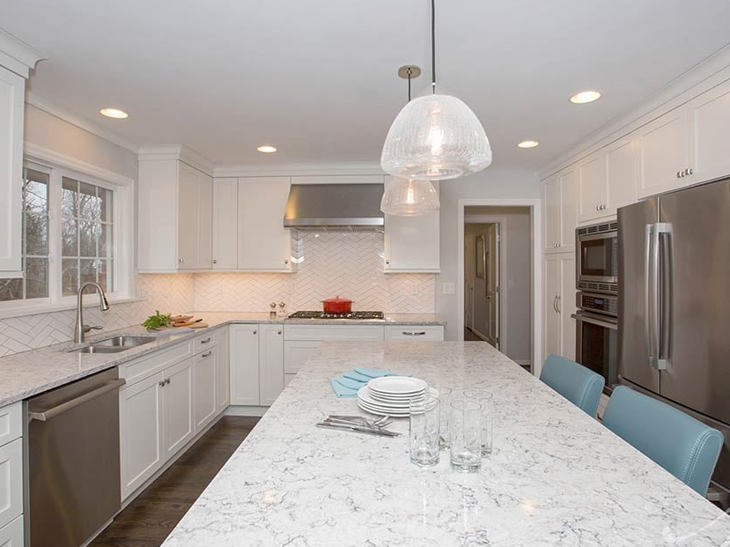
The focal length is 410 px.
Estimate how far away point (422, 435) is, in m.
1.04
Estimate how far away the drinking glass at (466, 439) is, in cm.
102.1
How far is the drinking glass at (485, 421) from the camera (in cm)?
105.2
